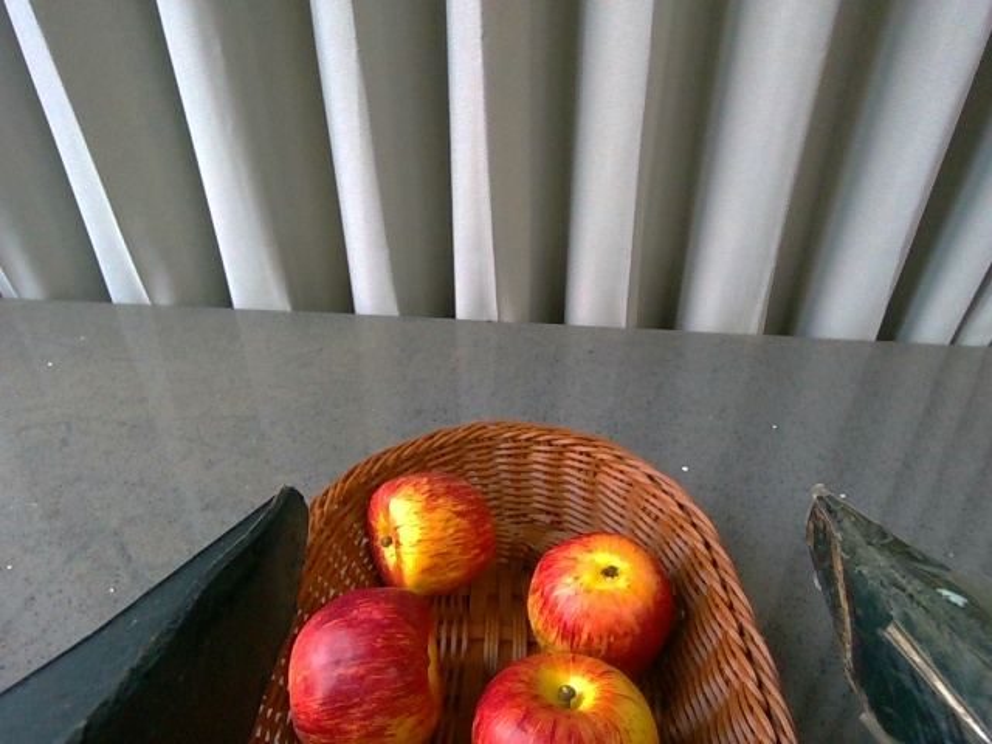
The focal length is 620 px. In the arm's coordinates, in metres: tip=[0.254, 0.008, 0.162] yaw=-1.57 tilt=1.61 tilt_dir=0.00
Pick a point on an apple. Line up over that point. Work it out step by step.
Apple: pixel (363, 685)
Going straight down, the gripper lands: below the image
Error right in the image ≈ -0.055 m
Error up in the image ≈ 0.074 m
Image right, in the arm's axes = (cos(yaw), sin(yaw)) = (cos(-1.57), sin(-1.57)) = (0.001, -1.000)
Image up, in the arm's axes = (-sin(yaw), cos(yaw)) = (1.000, 0.001)
Move = error right * image right + error up * image up = -0.055 * (0.001, -1.000) + 0.074 * (1.000, 0.001) = (0.074, 0.055) m
Goal = tip + move = (0.254, 0.008) + (0.074, 0.055) = (0.328, 0.063) m
Distance to move = sqrt(0.074^2 + 0.055^2) = 0.092 m
Already lined up (within 0.02 m)? 0.092 >= 0.02, so no
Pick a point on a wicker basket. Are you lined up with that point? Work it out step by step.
Wicker basket: pixel (555, 484)
Going straight down, the gripper lands: below the image
Error right in the image ≈ 0.036 m
Error up in the image ≈ 0.240 m
Image right, in the arm's axes = (cos(yaw), sin(yaw)) = (cos(-1.57), sin(-1.57)) = (0.001, -1.000)
Image up, in the arm's axes = (-sin(yaw), cos(yaw)) = (1.000, 0.001)
Move = error right * image right + error up * image up = 0.036 * (0.001, -1.000) + 0.240 * (1.000, 0.001) = (0.240, -0.036) m
Goal = tip + move = (0.254, 0.008) + (0.240, -0.036) = (0.494, -0.028) m
Distance to move = sqrt(0.240^2 + (-0.036)^2) = 0.243 m
Lined up (within 0.02 m)? 0.243 >= 0.02, so no
